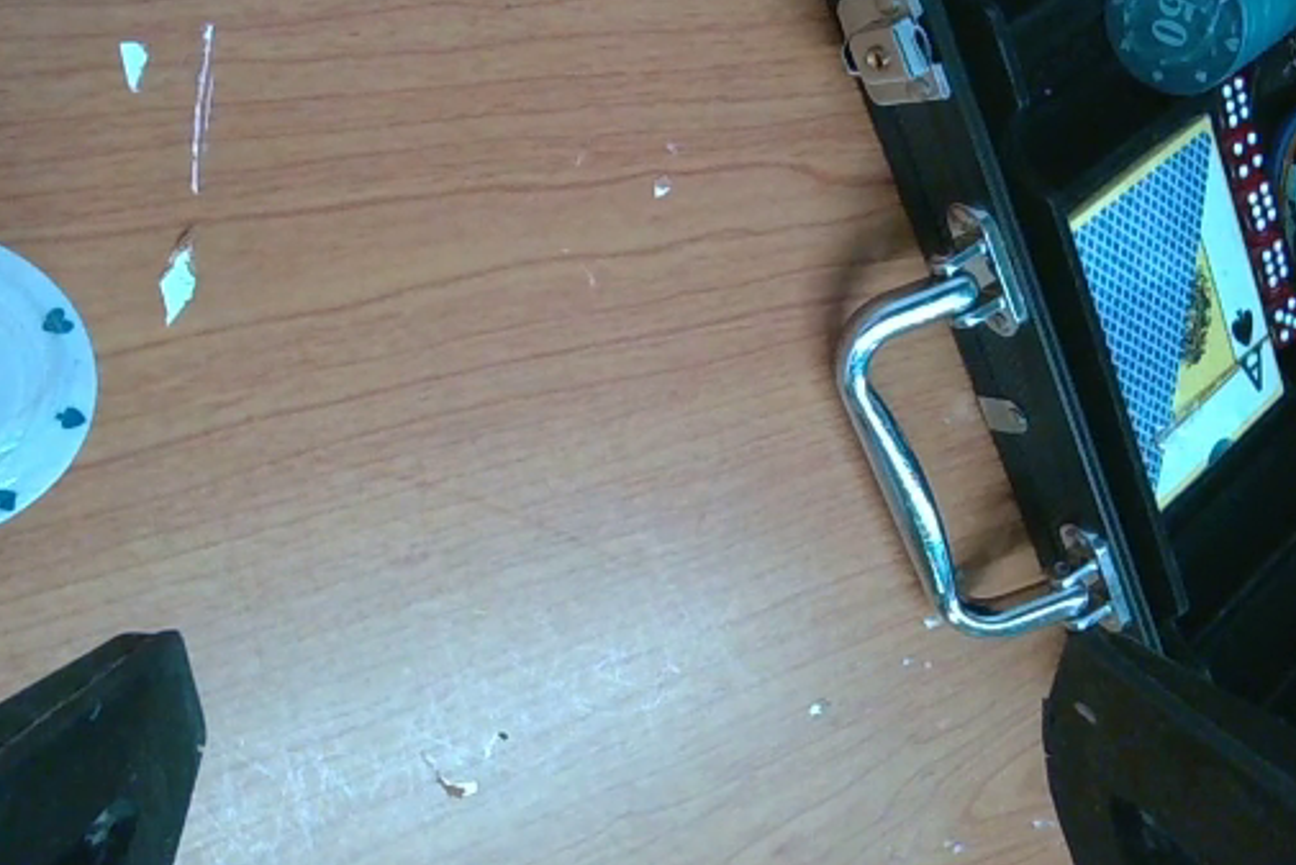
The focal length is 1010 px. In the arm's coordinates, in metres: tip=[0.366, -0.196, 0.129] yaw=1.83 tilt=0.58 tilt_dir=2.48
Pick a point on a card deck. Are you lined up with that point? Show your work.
Card deck: pixel (1179, 316)
Going straight down, the gripper lands at: (350, 460)
Offset right in the picture ≈ 0.214 m
Offset up in the picture ≈ 0.023 m
Picture right, in the arm's axes = (cos(yaw), sin(yaw)) = (cos(1.83), sin(1.83)) = (-0.256, 0.967)
Picture up, in the arm's axes = (-sin(yaw), cos(yaw)) = (-0.967, -0.256)
Move = offset right × picture right + offset up × picture up = 0.214 × (-0.256, 0.967) + 0.023 × (-0.967, -0.256) = (-0.077, 0.201) m
New position = tip + move = (0.366, -0.196) + (-0.077, 0.201) = (0.289, 0.005) m
Distance to move = √((-0.077)² + 0.201²) = 0.215 m
Lined up (within 0.02 m)? 0.215 ≥ 0.02, so no
